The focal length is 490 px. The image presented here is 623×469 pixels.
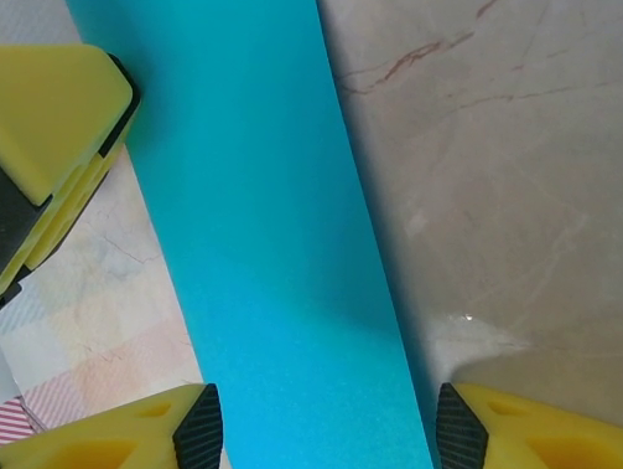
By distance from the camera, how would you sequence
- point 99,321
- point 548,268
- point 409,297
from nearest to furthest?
point 548,268 < point 409,297 < point 99,321

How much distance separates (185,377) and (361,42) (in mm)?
152

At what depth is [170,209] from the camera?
0.15m

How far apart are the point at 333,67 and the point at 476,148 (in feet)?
0.10

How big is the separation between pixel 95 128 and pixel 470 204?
84 mm

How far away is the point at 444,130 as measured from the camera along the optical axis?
0.07 m

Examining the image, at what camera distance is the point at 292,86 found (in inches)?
3.64

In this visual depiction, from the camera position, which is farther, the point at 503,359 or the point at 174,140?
the point at 174,140

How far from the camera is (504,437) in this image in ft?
0.22

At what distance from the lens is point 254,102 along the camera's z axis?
0.335 ft

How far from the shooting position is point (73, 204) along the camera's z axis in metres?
0.14

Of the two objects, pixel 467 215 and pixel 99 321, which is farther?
pixel 99 321

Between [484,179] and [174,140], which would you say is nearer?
[484,179]

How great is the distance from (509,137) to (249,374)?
0.11 meters

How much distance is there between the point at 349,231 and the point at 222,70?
0.05m

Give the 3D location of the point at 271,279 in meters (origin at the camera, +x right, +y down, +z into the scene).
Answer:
(-0.010, 0.011, 0.121)

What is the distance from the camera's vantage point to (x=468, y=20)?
6.5cm

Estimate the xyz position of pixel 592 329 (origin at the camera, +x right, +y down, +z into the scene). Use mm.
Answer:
(40, 13, 68)

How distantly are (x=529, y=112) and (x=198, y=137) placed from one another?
82 mm

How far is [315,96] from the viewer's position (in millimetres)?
89

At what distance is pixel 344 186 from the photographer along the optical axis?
0.09 metres

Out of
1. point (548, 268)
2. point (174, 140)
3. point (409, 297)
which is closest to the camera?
point (548, 268)

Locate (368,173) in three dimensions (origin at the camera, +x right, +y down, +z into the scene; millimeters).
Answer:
(10, -11, 87)
